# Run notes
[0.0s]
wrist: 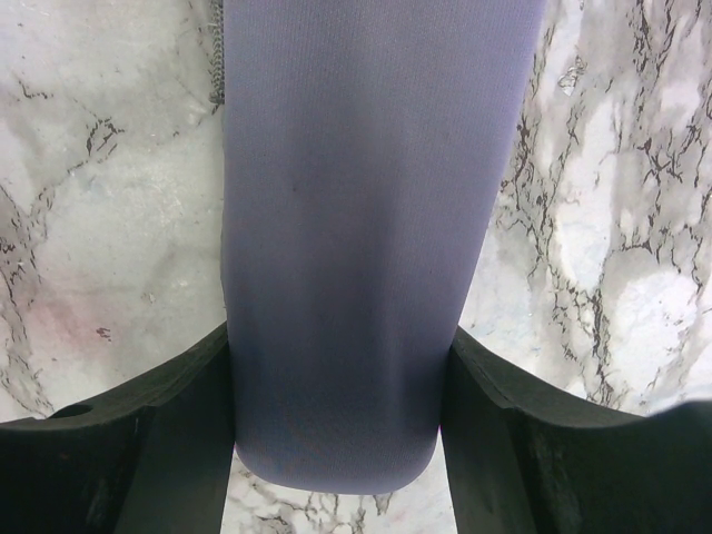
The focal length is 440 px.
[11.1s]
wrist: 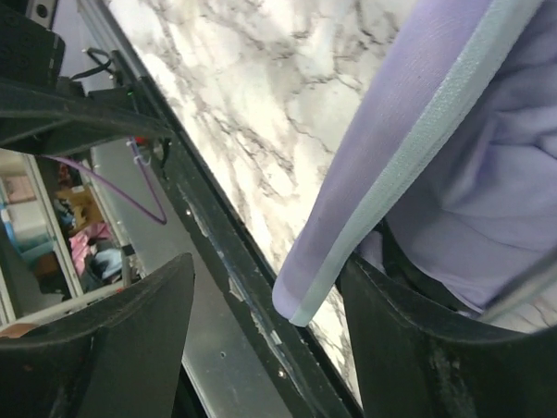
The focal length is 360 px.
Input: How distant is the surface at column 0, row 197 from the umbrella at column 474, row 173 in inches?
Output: 105.8 inches
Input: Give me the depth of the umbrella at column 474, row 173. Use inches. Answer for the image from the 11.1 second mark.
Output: 6.1 inches
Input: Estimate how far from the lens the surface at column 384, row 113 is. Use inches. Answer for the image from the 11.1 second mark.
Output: 4.2 inches
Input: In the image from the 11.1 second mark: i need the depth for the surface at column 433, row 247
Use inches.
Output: 6.8 inches
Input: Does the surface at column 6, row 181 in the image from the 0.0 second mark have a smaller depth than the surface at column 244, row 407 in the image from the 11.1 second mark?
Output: Yes
